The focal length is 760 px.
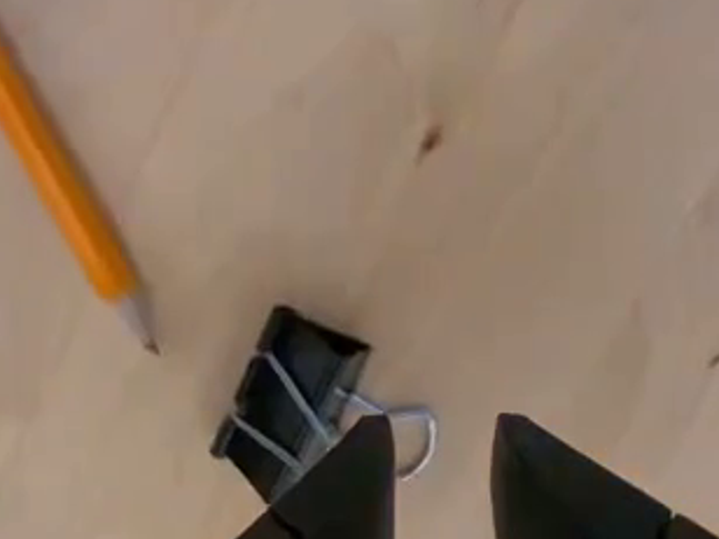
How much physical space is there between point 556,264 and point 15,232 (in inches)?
4.05

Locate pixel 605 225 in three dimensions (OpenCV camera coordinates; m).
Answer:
(0.046, -0.008, 0.142)

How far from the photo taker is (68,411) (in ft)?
0.492

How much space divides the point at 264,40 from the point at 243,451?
0.256 feet

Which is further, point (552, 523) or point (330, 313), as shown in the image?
point (330, 313)

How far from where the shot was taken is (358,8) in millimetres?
136

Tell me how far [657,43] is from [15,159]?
118 mm

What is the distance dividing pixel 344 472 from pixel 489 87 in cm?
8.2

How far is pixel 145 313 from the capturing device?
0.480 feet

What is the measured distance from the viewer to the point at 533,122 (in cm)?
13.9

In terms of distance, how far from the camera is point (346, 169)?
0.141 metres

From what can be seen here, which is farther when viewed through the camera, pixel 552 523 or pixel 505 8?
pixel 505 8

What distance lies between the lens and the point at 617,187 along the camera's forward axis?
14.1 cm

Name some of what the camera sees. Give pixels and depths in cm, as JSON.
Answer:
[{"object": "small black clip", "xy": [292, 400], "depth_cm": 14.4}, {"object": "orange pencil", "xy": [10, 94], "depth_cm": 13.4}]

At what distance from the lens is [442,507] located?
153 mm

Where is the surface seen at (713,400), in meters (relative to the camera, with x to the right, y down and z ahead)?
(0.070, 0.026, 0.148)

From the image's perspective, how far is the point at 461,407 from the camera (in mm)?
149
